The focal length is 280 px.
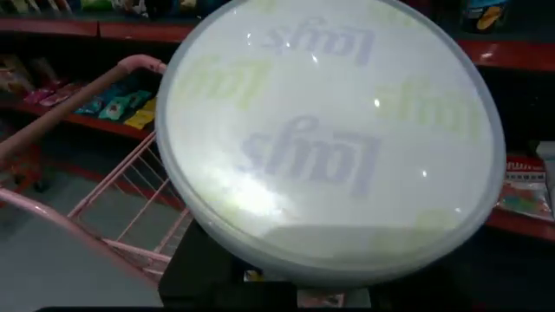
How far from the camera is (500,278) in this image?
955 mm

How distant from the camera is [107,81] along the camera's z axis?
0.622 m

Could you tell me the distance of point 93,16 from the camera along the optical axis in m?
0.883

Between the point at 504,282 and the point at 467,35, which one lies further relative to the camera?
the point at 504,282

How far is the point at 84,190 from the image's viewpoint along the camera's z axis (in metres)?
1.657

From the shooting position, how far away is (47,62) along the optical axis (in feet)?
4.933

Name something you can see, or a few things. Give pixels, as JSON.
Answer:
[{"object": "white-lidded chip can", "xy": [329, 130]}, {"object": "pink cart", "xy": [78, 95]}]

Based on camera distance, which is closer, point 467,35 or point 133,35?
point 467,35

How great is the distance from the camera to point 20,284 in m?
1.307

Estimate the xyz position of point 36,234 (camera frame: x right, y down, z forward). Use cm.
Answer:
(-126.3, 38.0, 146.9)

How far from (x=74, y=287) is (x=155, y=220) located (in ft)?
1.422

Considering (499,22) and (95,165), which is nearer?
(499,22)

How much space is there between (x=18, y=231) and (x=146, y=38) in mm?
1442

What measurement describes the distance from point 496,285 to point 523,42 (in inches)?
33.54

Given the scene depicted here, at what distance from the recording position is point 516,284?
0.940 metres

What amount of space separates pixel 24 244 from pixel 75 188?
0.372 meters

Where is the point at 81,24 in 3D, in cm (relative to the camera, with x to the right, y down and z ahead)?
(-60.6, -42.4, 85.9)

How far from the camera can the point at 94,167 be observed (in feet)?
5.495
